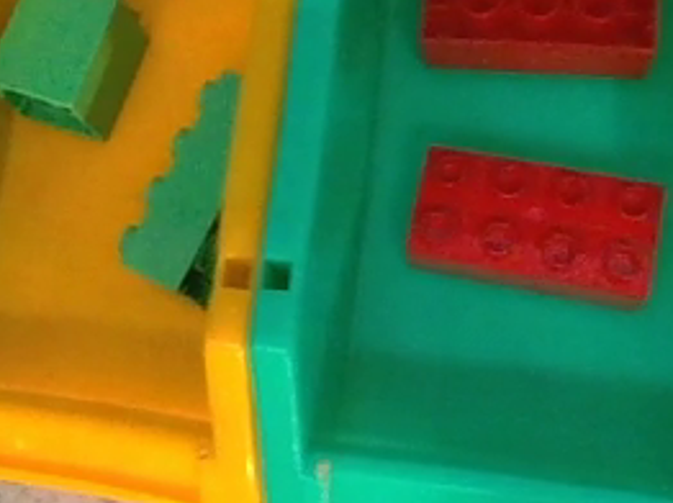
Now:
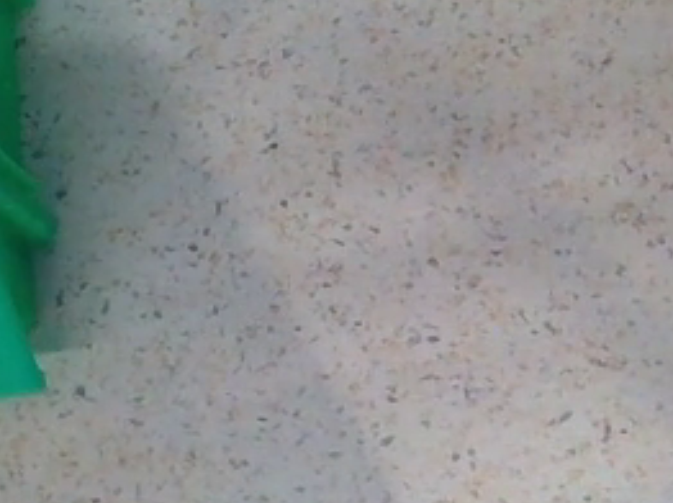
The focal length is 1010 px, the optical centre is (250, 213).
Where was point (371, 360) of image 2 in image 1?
out of view
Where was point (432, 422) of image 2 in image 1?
out of view
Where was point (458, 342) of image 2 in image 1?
out of view
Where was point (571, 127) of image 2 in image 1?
out of view
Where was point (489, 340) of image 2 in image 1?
out of view
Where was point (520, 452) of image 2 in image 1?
out of view
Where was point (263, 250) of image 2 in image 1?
out of view
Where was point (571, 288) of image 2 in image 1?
out of view
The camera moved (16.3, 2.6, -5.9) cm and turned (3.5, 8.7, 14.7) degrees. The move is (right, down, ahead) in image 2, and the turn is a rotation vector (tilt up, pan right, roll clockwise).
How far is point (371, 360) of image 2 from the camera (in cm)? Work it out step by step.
Same point in image 1: out of view, so can't triangulate
Estimated depth ≈ 31.4 cm
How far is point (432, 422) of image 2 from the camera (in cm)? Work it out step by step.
Same point in image 1: out of view, so can't triangulate
Estimated depth ≈ 30.6 cm
